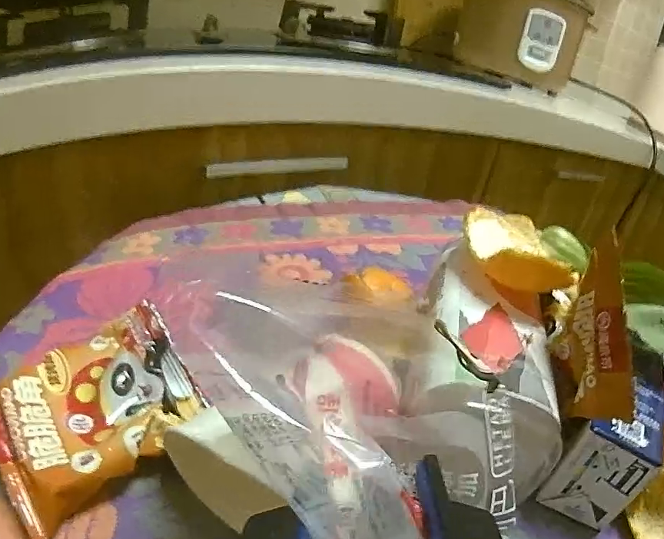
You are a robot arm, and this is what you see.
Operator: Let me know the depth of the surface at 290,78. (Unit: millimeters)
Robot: The surface at 290,78 sits about 395 mm away.
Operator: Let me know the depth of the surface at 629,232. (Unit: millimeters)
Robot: The surface at 629,232 sits about 834 mm away.
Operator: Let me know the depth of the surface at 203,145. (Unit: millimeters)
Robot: The surface at 203,145 sits about 398 mm away.
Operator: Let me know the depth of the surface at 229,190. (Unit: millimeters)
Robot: The surface at 229,190 sits about 433 mm away.
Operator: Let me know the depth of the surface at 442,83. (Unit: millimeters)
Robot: The surface at 442,83 sits about 496 mm away.
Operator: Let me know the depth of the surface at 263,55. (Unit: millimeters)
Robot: The surface at 263,55 sits about 447 mm away.
